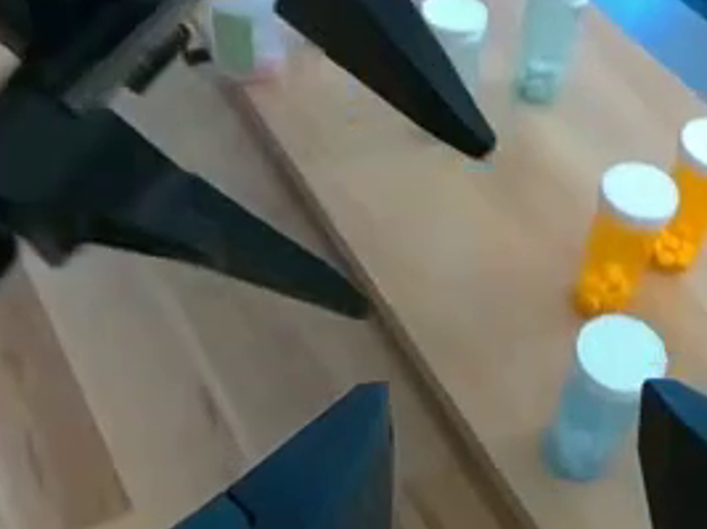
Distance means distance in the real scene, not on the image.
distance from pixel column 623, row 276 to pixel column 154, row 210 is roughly 17.8 cm
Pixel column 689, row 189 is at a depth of 30.4 cm.
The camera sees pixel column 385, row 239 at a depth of 34.8 cm.
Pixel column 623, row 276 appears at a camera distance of 30.5 cm.
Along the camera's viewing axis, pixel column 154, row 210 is 20.0 cm out.
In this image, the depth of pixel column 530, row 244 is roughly 34.9 cm.
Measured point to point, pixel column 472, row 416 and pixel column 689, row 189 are 11.5 cm apart.
